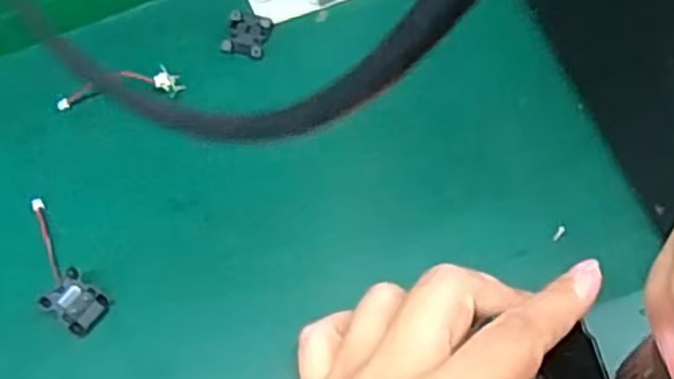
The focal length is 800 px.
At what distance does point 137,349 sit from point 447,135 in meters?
0.170

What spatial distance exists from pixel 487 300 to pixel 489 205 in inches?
3.01

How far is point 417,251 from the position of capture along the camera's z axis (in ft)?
1.157

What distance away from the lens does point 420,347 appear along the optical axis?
0.911 ft

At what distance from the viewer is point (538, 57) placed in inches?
15.41

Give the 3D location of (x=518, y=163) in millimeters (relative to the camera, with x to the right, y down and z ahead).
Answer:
(84, -12, 373)

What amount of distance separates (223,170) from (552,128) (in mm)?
154

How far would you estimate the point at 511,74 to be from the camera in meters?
0.388

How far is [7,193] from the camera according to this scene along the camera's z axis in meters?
0.369

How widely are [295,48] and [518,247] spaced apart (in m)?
0.146

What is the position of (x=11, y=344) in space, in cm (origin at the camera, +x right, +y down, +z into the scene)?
(-13.9, 6.6, 33.9)

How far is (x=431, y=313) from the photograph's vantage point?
0.933 ft

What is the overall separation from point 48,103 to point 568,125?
0.248 meters

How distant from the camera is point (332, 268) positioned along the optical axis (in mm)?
347

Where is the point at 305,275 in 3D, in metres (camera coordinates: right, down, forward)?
(-0.014, 0.037, 0.345)

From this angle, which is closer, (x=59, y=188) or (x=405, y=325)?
(x=405, y=325)

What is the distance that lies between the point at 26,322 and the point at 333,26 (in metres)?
0.202

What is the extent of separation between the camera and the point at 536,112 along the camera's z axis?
38.1 centimetres

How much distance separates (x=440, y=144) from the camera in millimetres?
375

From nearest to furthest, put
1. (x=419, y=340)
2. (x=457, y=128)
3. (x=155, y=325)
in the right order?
(x=419, y=340)
(x=155, y=325)
(x=457, y=128)

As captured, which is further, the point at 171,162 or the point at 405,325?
the point at 171,162

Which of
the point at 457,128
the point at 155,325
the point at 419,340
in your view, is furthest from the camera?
the point at 457,128

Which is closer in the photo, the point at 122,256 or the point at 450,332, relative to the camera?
the point at 450,332
